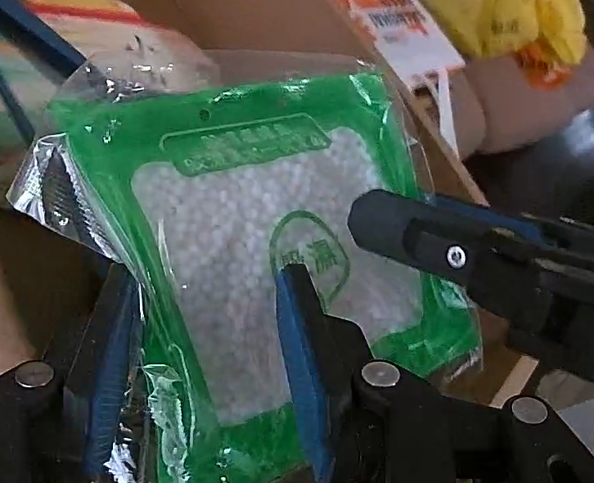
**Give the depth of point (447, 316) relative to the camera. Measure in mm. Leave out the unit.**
164

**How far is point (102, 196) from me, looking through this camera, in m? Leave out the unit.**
0.110

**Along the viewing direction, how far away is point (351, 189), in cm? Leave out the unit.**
15.4

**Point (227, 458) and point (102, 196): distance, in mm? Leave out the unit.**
71

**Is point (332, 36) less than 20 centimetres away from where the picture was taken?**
no

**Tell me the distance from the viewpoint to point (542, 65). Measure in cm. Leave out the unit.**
108.4

